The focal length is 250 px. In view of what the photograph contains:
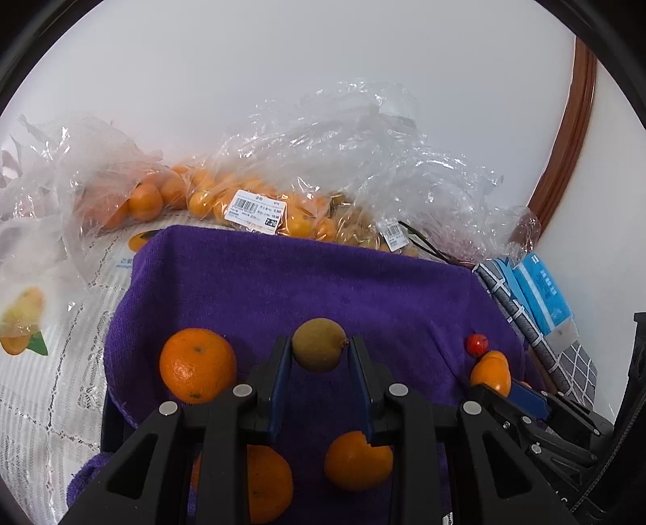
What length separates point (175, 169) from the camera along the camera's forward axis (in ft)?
0.794

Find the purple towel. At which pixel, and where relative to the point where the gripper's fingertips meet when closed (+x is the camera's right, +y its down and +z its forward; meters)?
[307,283], offset (-0.010, -0.032, 0.075)

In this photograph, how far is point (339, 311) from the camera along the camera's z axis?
19.8cm

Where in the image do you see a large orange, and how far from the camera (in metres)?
(197, 366), 0.101 metres

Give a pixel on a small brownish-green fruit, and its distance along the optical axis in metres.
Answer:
(319,344), 0.111 metres

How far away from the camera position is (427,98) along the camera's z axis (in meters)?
0.278

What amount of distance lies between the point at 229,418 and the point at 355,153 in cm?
31.6

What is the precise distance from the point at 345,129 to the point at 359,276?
0.202 meters

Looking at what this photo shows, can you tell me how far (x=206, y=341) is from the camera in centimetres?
11.2

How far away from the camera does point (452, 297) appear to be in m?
0.242

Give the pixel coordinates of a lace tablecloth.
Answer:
(49,384)

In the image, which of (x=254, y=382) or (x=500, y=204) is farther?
(x=500, y=204)

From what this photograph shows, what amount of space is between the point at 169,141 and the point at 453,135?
0.437 metres

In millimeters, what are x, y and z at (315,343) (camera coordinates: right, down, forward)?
(-2, 29, 111)

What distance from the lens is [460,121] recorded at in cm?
30.7

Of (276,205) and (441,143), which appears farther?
(441,143)

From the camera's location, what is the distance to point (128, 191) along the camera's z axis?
0.556 feet

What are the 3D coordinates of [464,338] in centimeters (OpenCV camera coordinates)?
(14.0, 5.7, 20.7)

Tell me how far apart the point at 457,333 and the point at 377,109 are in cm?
30.3

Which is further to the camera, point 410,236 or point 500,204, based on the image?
point 500,204

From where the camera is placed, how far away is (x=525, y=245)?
0.443 metres
